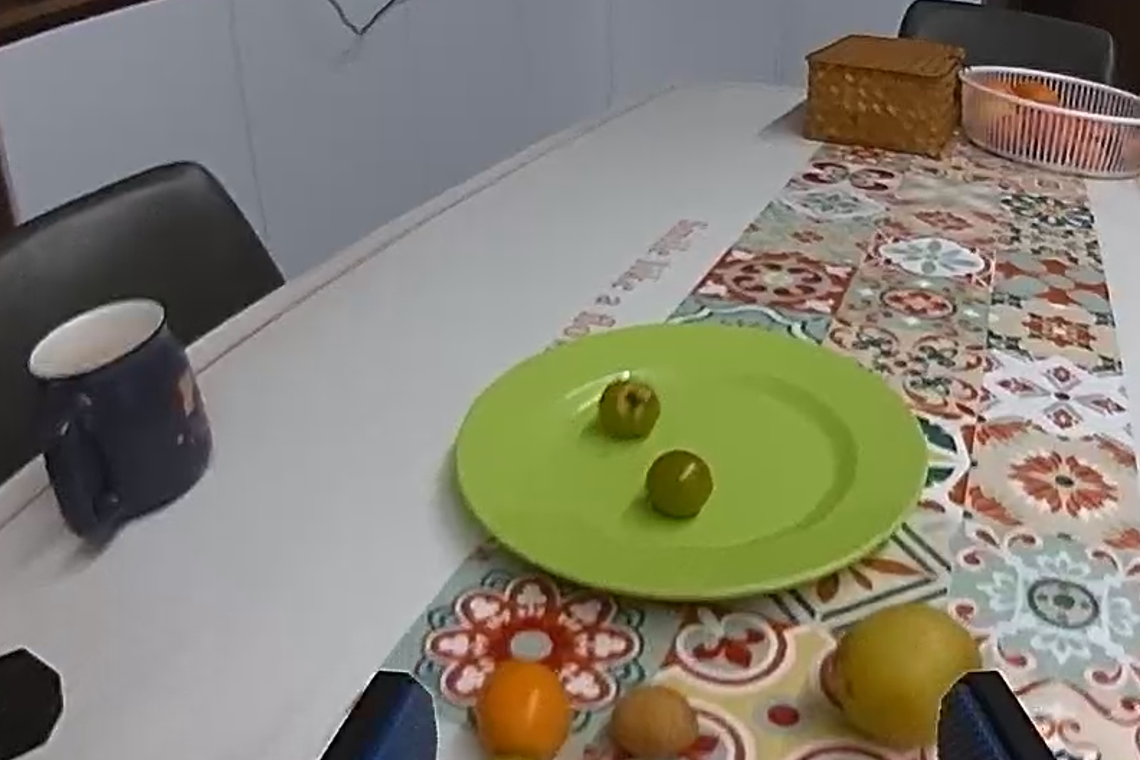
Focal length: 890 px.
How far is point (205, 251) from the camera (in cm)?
59.1
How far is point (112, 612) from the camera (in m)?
0.331
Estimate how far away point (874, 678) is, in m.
0.271
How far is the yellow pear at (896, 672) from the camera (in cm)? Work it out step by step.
Real span ≈ 4.9 cm
Edge pixels: (859, 734), (938, 607)
Span in pixels = √((938 − 859)² + (734 − 607)²) = 150 px
Distance = focal length × real span / span in pixels = 890 × 4.9 / 150 = 29.1 cm
